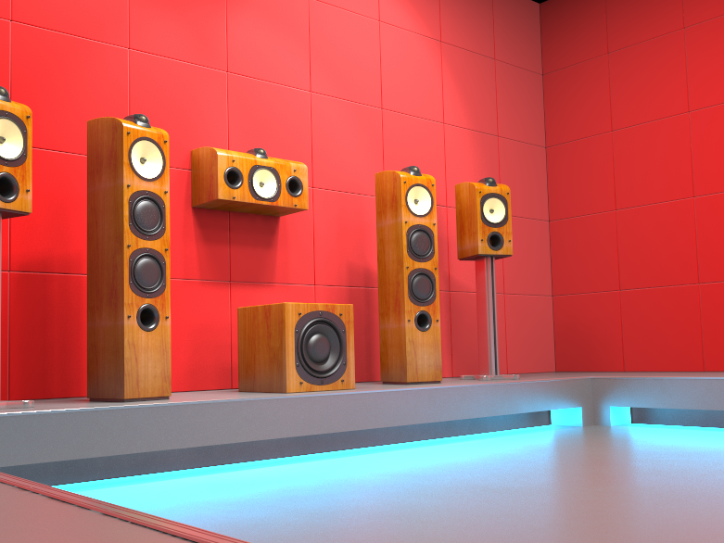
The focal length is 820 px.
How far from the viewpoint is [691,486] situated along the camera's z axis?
2338 mm

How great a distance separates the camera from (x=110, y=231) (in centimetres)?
293

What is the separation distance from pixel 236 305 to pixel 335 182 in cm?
90

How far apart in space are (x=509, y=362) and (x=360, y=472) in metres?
2.52

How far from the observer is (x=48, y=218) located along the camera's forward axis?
129 inches

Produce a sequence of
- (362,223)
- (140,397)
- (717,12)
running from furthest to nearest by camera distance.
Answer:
(717,12), (362,223), (140,397)

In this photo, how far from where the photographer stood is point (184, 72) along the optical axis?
3761mm

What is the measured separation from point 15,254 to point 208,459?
43.6 inches

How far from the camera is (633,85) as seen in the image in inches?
201

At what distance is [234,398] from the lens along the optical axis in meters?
2.86

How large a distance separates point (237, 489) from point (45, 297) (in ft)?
4.29

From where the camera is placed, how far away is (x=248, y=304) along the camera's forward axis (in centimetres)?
387

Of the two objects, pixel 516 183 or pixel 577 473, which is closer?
pixel 577 473

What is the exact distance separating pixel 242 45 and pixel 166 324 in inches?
64.5

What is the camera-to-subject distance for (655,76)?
4.99m

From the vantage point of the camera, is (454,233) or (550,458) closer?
(550,458)

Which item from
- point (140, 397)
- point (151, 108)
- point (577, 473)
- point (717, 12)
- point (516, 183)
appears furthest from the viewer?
point (516, 183)

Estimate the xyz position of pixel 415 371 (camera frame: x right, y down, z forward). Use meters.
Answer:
(0.25, 0.47, 3.84)

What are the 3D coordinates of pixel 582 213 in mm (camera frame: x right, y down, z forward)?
(1418, -371, 5325)

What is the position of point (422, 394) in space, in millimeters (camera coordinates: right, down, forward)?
(254, 520, 3468)

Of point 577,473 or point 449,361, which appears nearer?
point 577,473

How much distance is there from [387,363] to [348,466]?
109cm

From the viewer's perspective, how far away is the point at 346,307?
11.4 feet
